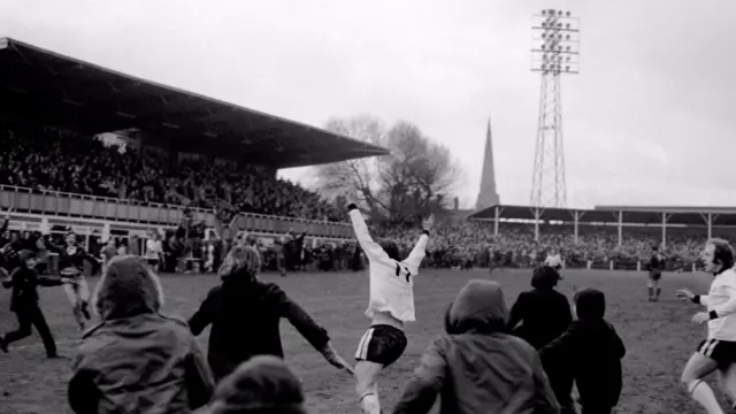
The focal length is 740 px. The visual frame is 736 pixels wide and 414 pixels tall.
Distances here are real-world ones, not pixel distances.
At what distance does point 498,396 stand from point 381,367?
10.2 ft

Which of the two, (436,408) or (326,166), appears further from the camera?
(326,166)

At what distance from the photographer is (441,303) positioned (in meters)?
20.6

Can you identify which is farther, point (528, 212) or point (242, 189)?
point (528, 212)

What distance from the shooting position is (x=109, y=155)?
112 ft

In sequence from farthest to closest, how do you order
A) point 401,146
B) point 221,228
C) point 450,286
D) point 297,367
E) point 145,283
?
point 401,146 > point 221,228 > point 450,286 > point 297,367 > point 145,283

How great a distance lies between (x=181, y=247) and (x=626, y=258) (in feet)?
135

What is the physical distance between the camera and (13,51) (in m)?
26.7

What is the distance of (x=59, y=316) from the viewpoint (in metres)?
14.5

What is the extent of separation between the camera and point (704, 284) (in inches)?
1328

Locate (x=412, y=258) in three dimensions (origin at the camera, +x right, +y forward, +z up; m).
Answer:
(0.41, 6.83, -0.47)

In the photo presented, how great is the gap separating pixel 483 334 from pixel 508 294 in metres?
21.1

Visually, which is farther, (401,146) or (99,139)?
(401,146)

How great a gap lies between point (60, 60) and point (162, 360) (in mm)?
28154

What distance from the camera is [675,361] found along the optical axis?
36.4 feet

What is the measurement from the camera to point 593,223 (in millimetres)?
71688

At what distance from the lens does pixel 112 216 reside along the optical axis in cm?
3070

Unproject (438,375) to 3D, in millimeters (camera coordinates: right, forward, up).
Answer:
(305, 3176, -726)

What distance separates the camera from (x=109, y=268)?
10.9ft

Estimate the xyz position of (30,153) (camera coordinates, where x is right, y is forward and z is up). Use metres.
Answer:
(-13.51, 29.52, 2.14)

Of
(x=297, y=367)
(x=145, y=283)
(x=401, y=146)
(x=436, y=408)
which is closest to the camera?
(x=145, y=283)

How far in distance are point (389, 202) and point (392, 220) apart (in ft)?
26.4

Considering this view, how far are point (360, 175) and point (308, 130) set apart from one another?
2789 cm
